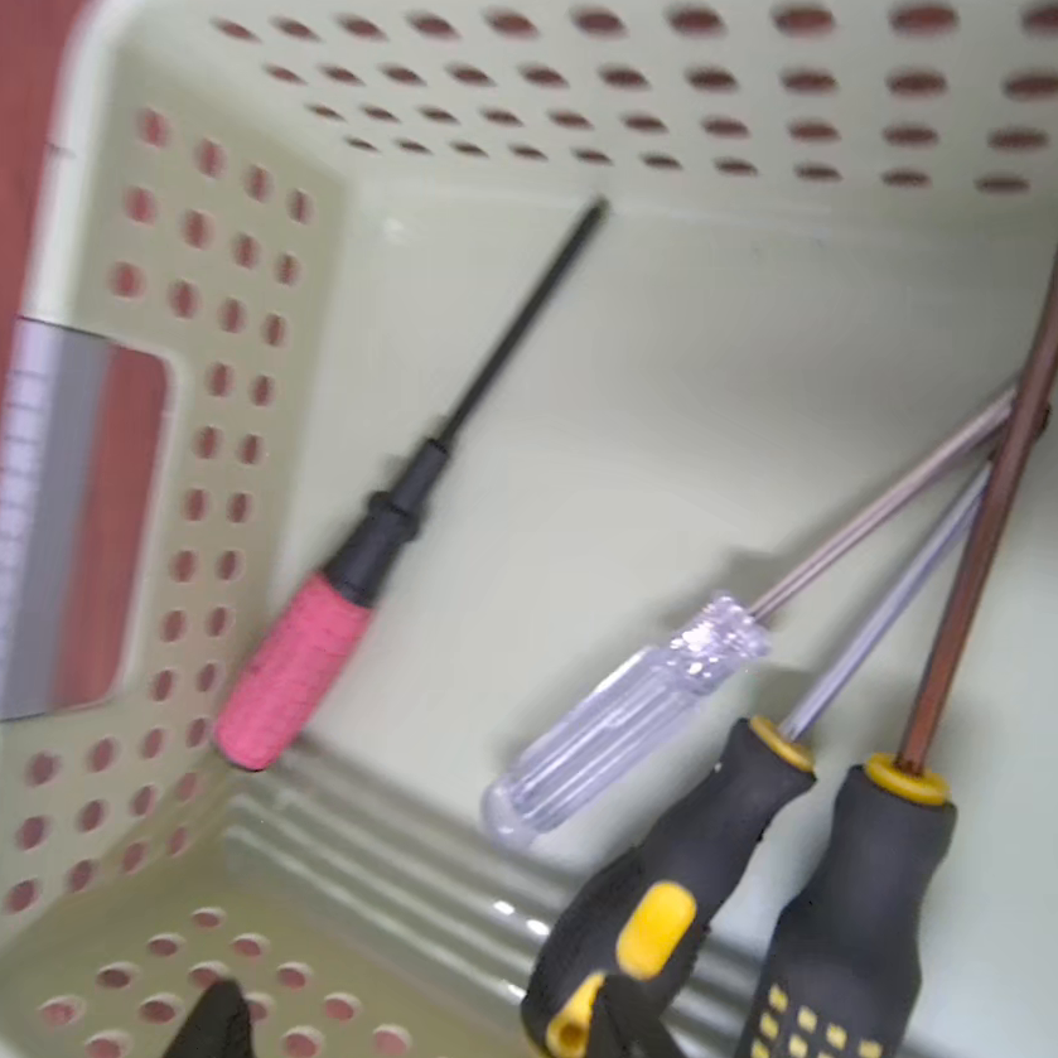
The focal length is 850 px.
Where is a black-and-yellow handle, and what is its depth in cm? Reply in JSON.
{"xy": [632, 926], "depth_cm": 17.3}
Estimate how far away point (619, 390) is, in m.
0.195
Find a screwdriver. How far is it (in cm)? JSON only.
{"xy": [304, 652], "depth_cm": 21.7}
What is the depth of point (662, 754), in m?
0.193
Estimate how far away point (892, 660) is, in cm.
17.1
